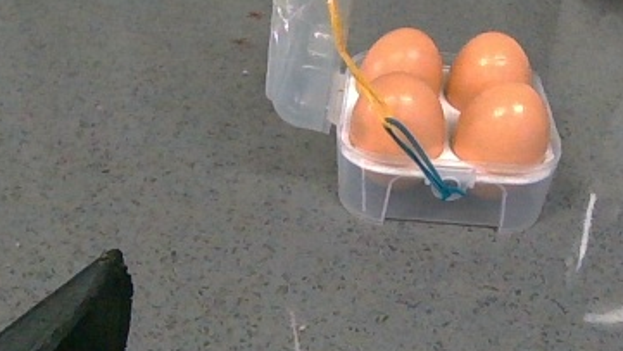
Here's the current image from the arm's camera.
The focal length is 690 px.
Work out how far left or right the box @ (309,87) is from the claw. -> left by 1 inch
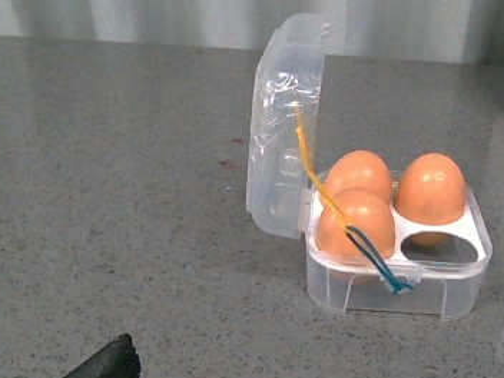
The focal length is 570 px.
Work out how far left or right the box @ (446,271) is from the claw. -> right by 2 inches
